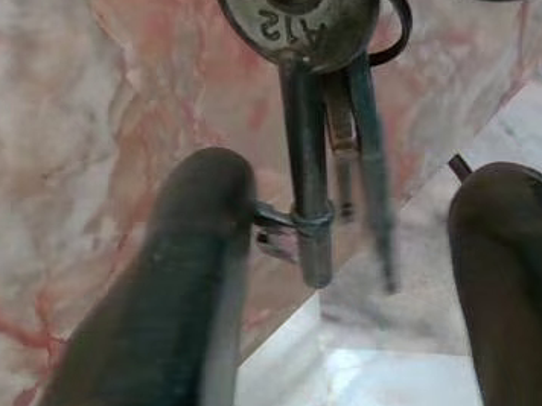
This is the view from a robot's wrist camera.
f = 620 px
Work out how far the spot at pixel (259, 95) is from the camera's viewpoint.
41.8 centimetres
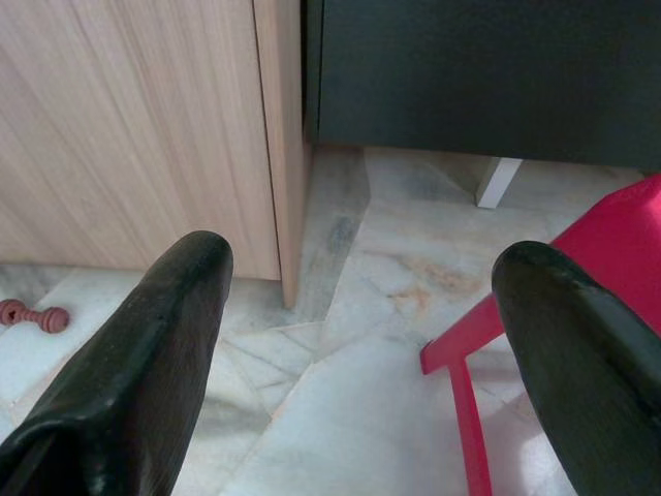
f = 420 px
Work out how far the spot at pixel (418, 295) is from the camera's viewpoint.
72.1 centimetres
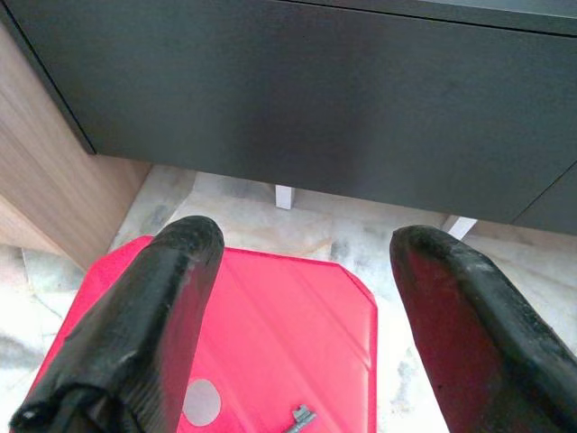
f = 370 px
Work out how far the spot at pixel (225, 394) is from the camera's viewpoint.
27.5 centimetres
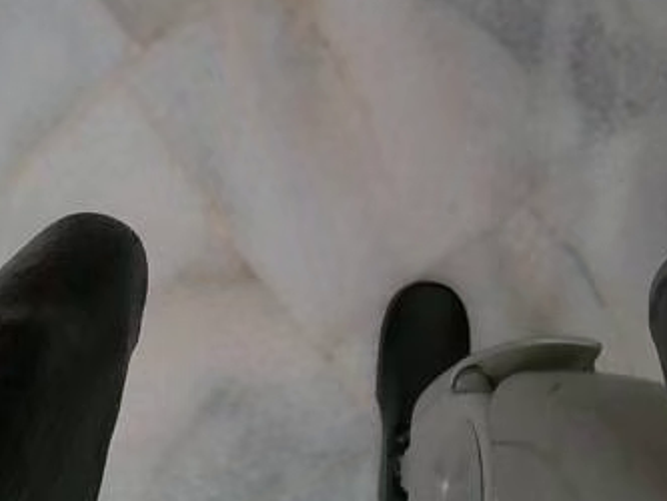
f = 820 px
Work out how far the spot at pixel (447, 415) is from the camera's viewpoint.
33.1 centimetres
